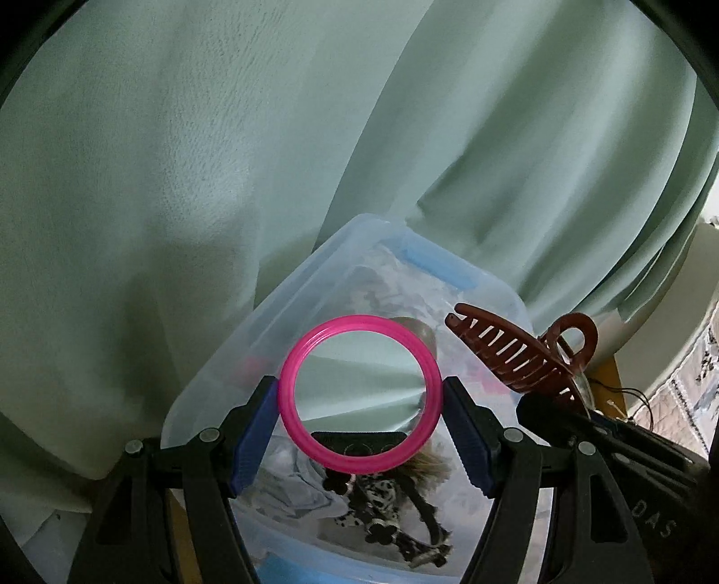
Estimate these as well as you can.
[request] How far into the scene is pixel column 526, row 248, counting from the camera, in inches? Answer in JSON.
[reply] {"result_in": 17.6}
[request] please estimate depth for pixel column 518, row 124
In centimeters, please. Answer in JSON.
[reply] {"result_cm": 31.2}
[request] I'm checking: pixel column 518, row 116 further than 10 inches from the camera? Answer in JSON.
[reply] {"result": true}
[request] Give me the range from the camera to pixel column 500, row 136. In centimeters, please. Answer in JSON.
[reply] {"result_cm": 34.6}
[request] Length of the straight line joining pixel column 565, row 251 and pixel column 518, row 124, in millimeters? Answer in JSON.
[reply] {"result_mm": 255}
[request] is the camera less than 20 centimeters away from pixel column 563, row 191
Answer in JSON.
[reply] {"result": false}
